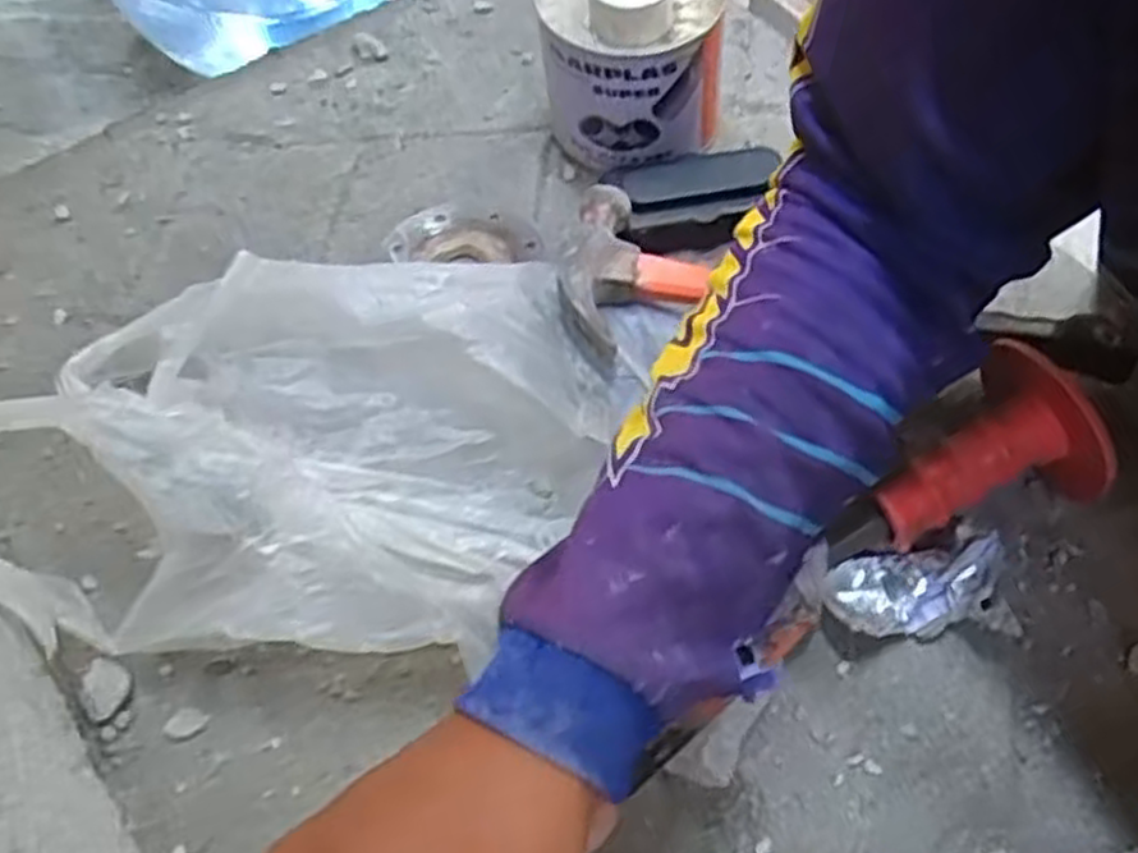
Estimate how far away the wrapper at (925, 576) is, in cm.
40.3
